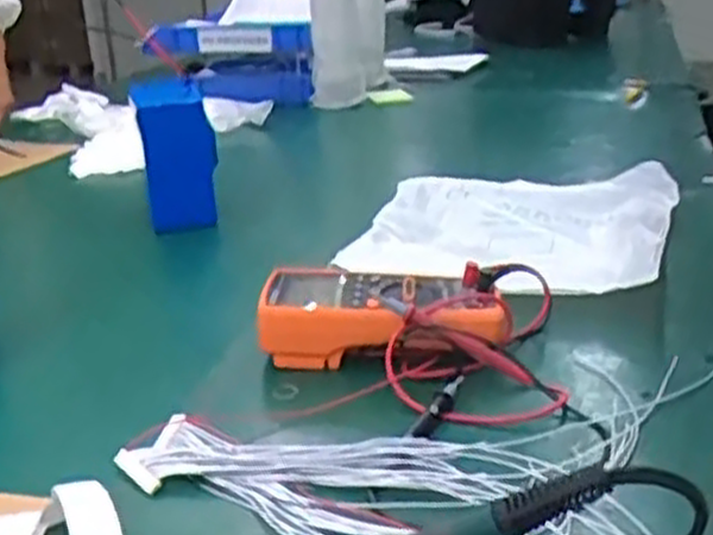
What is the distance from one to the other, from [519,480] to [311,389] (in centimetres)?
18.3

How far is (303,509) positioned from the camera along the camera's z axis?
0.523 metres

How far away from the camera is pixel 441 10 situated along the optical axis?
2.239m

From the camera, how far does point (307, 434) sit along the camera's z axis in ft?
2.042

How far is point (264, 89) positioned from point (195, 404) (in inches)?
37.11

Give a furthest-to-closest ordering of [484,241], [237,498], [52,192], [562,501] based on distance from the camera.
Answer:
1. [52,192]
2. [484,241]
3. [237,498]
4. [562,501]

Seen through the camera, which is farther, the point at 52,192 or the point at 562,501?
the point at 52,192

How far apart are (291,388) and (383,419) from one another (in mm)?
75

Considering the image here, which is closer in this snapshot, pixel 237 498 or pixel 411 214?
pixel 237 498

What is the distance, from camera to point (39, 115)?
4.917 feet

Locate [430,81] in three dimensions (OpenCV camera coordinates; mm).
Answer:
(130, -326, 1630)

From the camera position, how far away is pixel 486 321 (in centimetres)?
65.8

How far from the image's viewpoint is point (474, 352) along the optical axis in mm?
640

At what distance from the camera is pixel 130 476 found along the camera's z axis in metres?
0.562

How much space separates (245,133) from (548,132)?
45.2 cm

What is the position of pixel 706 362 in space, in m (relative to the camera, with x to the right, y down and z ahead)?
(0.246, 0.066, 0.652)

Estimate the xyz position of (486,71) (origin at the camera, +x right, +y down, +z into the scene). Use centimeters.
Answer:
(22.4, -33.6, 159.9)

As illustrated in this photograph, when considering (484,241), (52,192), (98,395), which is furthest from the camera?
(52,192)

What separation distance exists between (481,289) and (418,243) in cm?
19.7

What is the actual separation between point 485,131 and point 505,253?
2.068 feet

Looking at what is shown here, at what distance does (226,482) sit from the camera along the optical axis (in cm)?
55.3

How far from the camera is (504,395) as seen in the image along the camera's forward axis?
2.161 feet

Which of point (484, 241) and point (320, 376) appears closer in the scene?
point (320, 376)
